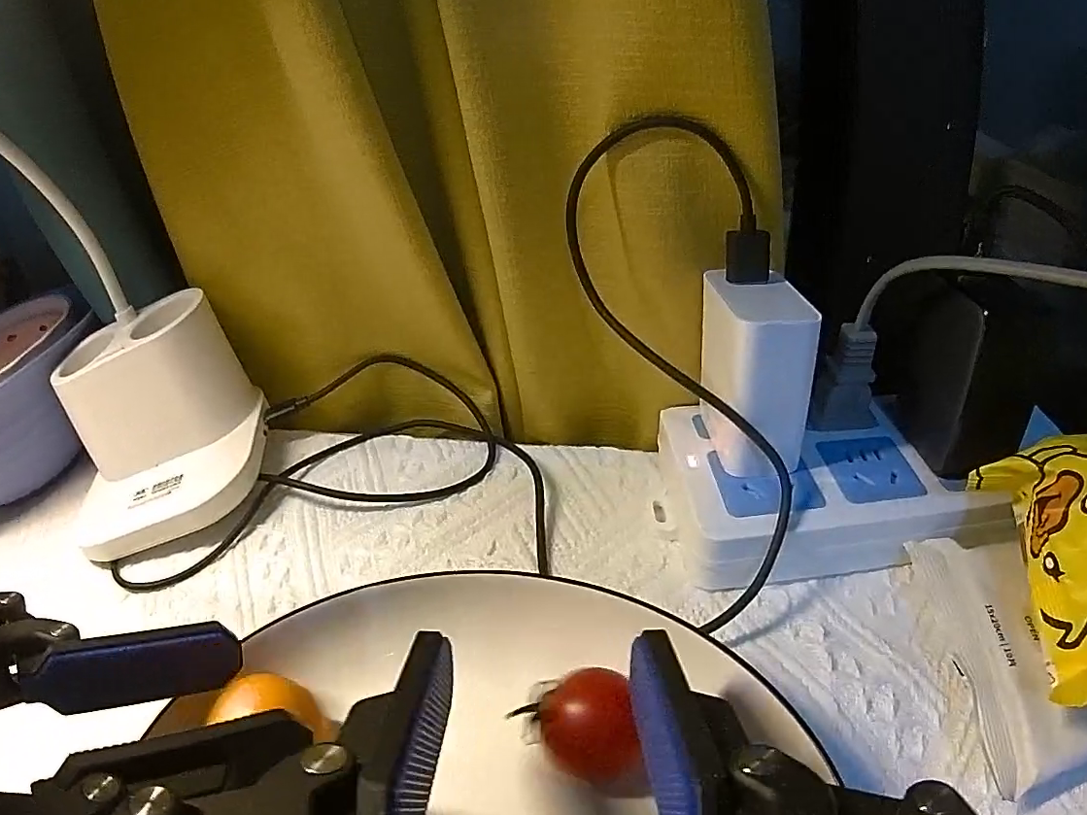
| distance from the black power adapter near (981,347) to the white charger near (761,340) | 7.5 cm. |
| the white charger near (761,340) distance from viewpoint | 16.2 cm. |
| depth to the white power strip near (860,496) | 18.0 cm. |
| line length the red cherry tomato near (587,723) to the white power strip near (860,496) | 11.9 cm. |
